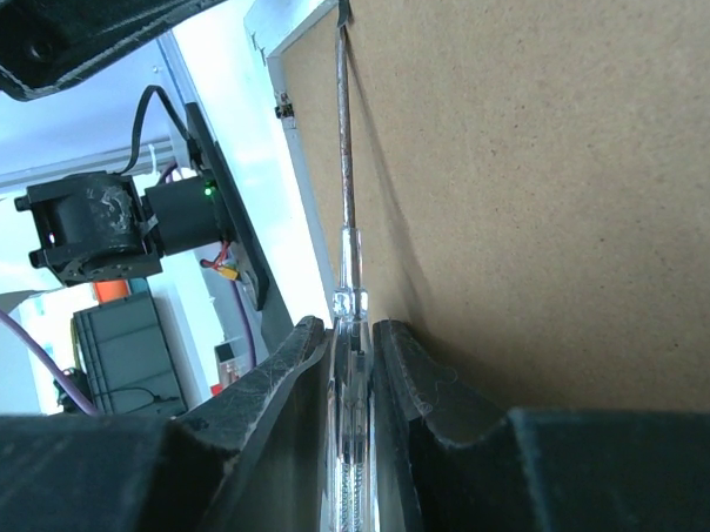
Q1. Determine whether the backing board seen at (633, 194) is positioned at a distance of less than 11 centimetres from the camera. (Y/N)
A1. Y

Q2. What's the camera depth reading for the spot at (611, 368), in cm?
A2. Approx. 7.9 centimetres

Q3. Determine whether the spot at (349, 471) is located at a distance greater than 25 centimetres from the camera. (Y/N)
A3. N

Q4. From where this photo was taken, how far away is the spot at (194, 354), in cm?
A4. Approx. 212.7 centimetres

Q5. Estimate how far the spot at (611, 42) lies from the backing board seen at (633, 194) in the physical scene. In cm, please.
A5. Approx. 1.9 centimetres

